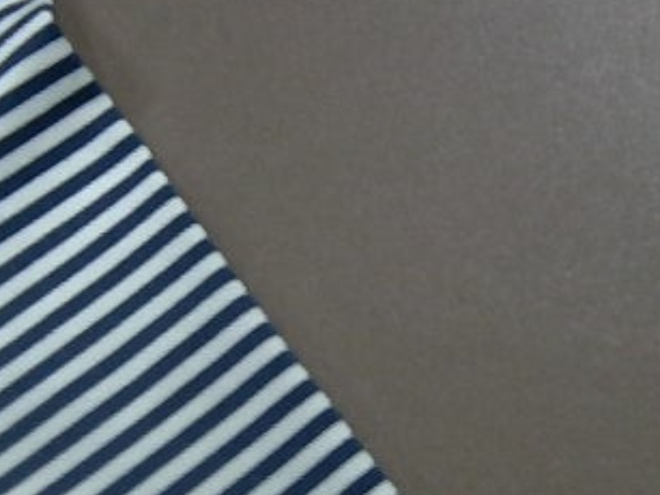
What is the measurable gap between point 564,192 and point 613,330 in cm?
2.6

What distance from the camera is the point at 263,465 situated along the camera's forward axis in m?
0.17

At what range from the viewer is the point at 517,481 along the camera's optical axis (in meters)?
0.17

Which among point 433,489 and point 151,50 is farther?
point 151,50

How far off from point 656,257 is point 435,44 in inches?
2.22

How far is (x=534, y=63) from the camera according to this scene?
181 mm

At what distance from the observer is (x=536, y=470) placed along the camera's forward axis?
0.548 feet

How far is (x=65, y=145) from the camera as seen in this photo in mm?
187

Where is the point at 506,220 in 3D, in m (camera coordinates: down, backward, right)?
(-0.005, -0.176, 0.032)

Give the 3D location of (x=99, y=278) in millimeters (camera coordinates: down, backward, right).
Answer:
(6, -181, -41)

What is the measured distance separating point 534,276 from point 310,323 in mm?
40

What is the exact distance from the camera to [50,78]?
18.9cm

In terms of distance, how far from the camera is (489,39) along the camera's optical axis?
18.3cm

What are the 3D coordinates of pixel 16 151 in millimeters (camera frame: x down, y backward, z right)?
(-18, -187, -57)

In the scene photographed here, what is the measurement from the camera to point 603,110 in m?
0.18

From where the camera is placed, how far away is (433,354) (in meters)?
0.17

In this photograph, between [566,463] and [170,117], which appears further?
[170,117]

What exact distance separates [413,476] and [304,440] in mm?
20

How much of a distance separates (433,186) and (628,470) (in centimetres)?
6.0

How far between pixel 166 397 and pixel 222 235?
30 mm

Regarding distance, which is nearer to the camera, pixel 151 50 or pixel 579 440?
pixel 579 440
